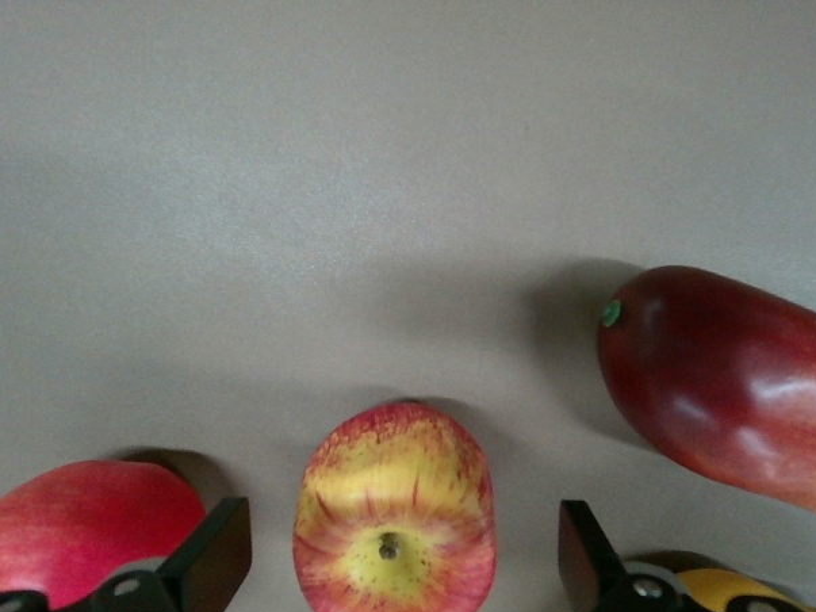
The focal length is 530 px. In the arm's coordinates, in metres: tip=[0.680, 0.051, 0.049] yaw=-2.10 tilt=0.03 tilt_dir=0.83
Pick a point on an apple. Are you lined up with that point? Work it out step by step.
Apple: at (394, 539)
Spot straight below the gripper: (404, 529)
Gap right in the picture ≈ -0.002 m
Gap up in the picture ≈ 0.001 m
Picture right, in the arm's axes = (cos(yaw), sin(yaw)) = (cos(-2.10), sin(-2.10)) = (-0.505, -0.863)
Picture up, in the arm's axes = (-sin(yaw), cos(yaw)) = (0.863, -0.505)
Move = gap right · picture right + gap up · picture up = -0.002 · (-0.505, -0.863) + 0.001 · (0.863, -0.505) = (0.002, 0.001) m
Goal = tip + move = (0.680, 0.051) + (0.002, 0.001) = (0.682, 0.052) m
Distance to move = √(0.002² + 0.001²) = 0.002 m
Lined up (within 0.02 m)? 0.002 < 0.02, so yes
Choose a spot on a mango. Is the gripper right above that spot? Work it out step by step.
Mango: at (738, 393)
Spot straight below the gripper: (404, 529)
Gap right in the picture ≈ 0.100 m
Gap up in the picture ≈ 0.043 m
Picture right, in the arm's axes = (cos(yaw), sin(yaw)) = (cos(-2.10), sin(-2.10)) = (-0.505, -0.863)
Picture up, in the arm's axes = (-sin(yaw), cos(yaw)) = (0.863, -0.505)
Move = gap right · picture right + gap up · picture up = 0.100 · (-0.505, -0.863) + 0.043 · (0.863, -0.505) = (-0.013, -0.108) m
Goal = tip + move = (0.680, 0.051) + (-0.013, -0.108) = (0.667, -0.057) m
Distance to move = √((-0.013)² + (-0.108)²) = 0.109 m
Lined up (within 0.02 m)? 0.109 ≥ 0.02, so no
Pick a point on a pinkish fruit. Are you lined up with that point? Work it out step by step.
Pinkish fruit: at (81, 521)
Spot straight below the gripper: (404, 529)
Gap right in the picture ≈ -0.102 m
Gap up in the picture ≈ 0.004 m
Picture right, in the arm's axes = (cos(yaw), sin(yaw)) = (cos(-2.10), sin(-2.10)) = (-0.505, -0.863)
Picture up, in the arm's axes = (-sin(yaw), cos(yaw)) = (0.863, -0.505)
Move = gap right · picture right + gap up · picture up = -0.102 · (-0.505, -0.863) + 0.004 · (0.863, -0.505) = (0.055, 0.086) m
Goal = tip + move = (0.680, 0.051) + (0.055, 0.086) = (0.735, 0.137) m
Distance to move = √(0.055² + 0.086²) = 0.102 m
Lined up (within 0.02 m)? 0.102 ≥ 0.02, so no
